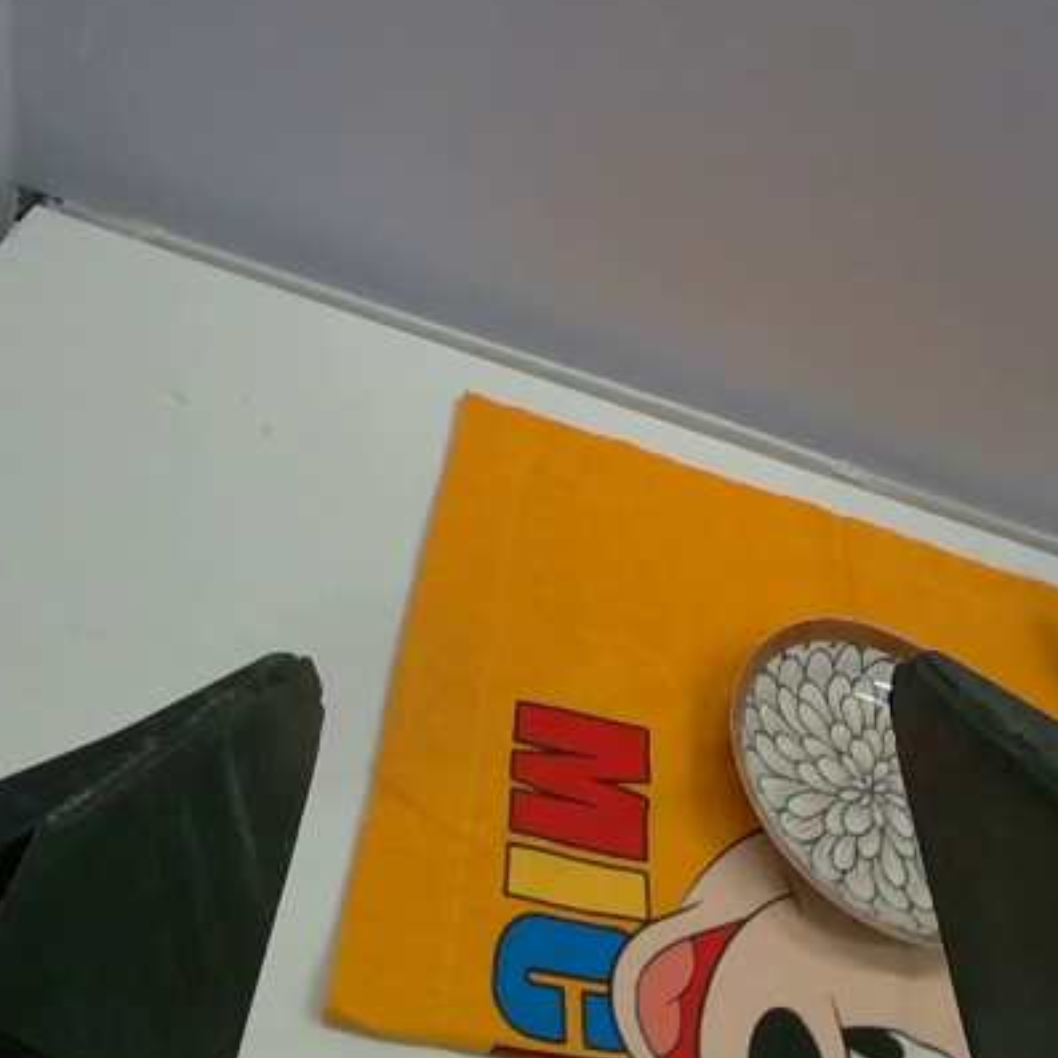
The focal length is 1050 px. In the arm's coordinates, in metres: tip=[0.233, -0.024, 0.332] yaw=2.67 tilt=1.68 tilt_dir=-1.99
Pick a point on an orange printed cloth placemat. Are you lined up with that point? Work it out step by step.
Orange printed cloth placemat: pixel (571, 891)
Going straight down, the gripper lands: below the picture
Error right in the picture ≈ 0.100 m
Error up in the picture ≈ 0.142 m
Picture right, in the arm's axes = (cos(yaw), sin(yaw)) = (cos(2.67), sin(2.67)) = (-0.891, 0.454)
Picture up, in the arm's axes = (-sin(yaw), cos(yaw)) = (-0.454, -0.891)
Move = error right * picture right + error up * picture up = 0.100 * (-0.891, 0.454) + 0.142 * (-0.454, -0.891) = (-0.154, -0.081) m
New position = tip + move = (0.233, -0.024) + (-0.154, -0.081) = (0.079, -0.105) m
Length of the move = sqrt((-0.154)^2 + (-0.081)^2) = 0.174 m
Lined up (within 0.02 m)? 0.174 >= 0.02, so no
